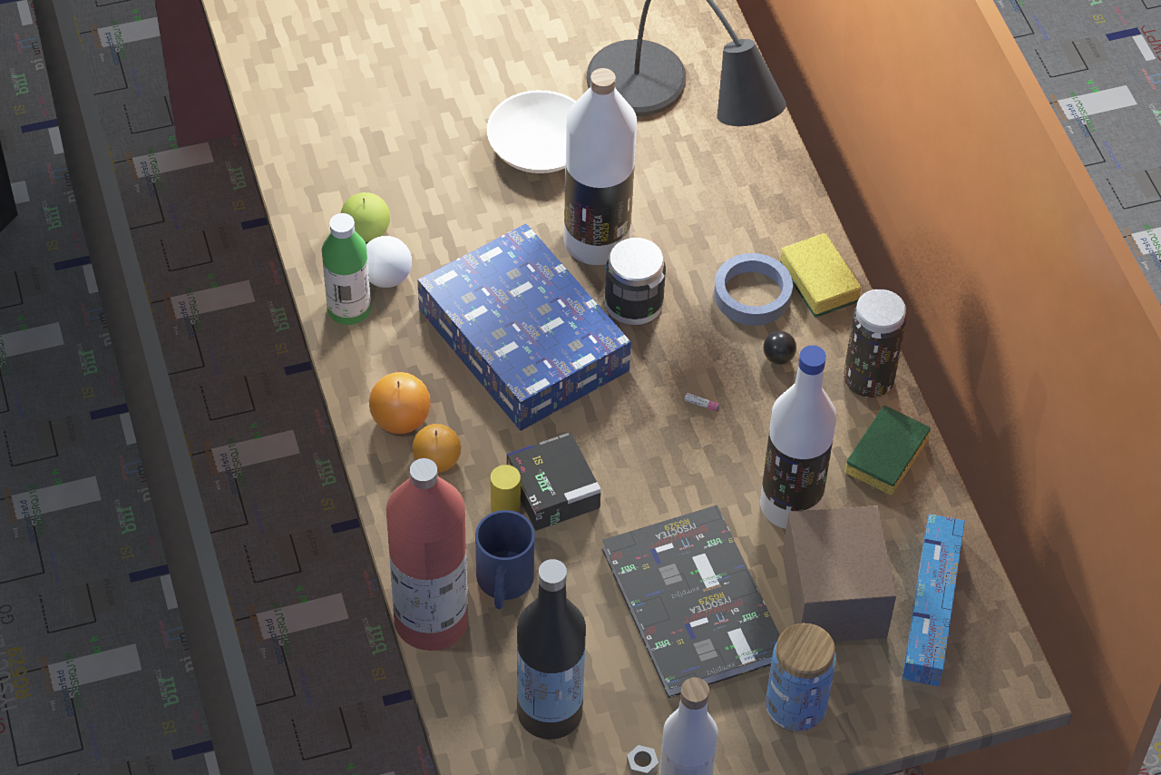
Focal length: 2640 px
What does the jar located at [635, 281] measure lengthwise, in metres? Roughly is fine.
0.1 metres.
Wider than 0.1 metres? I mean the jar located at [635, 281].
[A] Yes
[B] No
B
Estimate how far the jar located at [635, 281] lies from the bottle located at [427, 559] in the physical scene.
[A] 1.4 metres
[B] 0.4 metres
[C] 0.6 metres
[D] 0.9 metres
C
